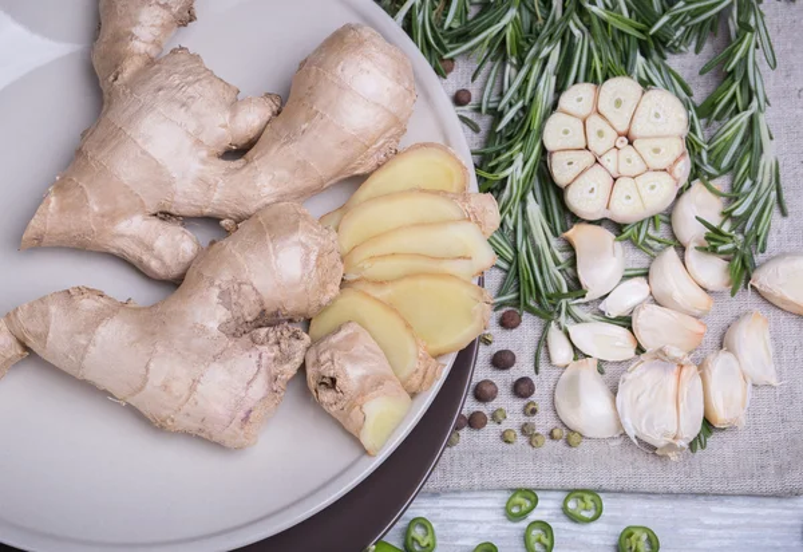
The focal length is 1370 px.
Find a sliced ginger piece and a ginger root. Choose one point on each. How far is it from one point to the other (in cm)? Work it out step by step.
Sliced ginger piece: at (414, 213), depth ~ 45.7 cm
Ginger root: at (356, 385), depth ~ 43.4 cm
Difference across the image ~ 5.8 cm
Depth difference = 45.7 - 43.4 = 2.3 cm
Straight-line distance = sqrt(difference across the image**2 + depth difference**2) = sqrt(5.8**2 + 2.3**2) = 6.2 cm
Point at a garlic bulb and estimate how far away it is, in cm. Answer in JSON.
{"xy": [617, 149], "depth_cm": 51.0}
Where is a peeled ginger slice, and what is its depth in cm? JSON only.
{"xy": [408, 177], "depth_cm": 46.6}
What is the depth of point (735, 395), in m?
0.506
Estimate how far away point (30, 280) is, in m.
0.460
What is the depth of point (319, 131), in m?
0.454
